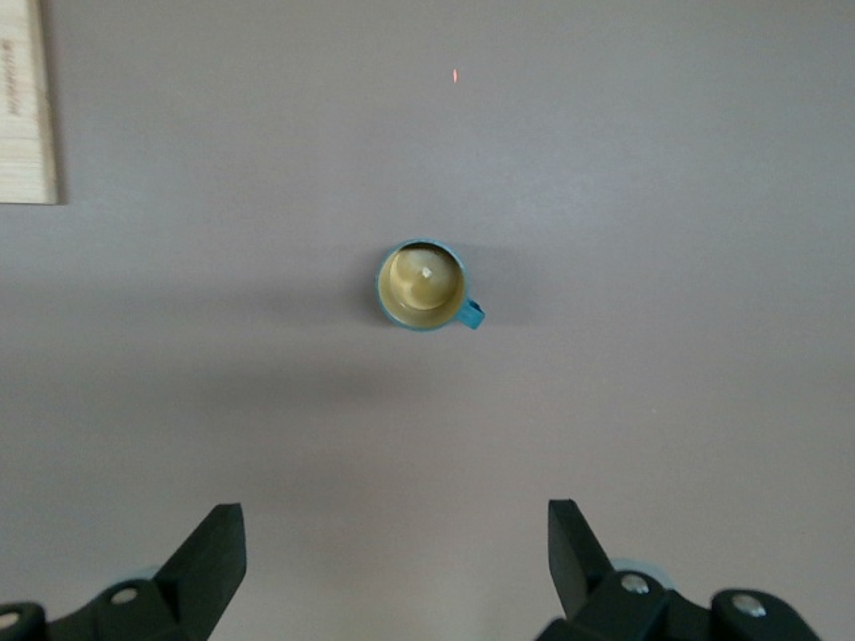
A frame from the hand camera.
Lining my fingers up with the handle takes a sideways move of 2.2 inches to the right.
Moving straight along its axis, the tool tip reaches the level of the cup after 15.5 inches.
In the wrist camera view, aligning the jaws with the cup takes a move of 0.1 inches to the right and 2.2 inches up.
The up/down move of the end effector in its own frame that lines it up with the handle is 1.0 inches up.
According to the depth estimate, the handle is 20.8 inches from the camera.
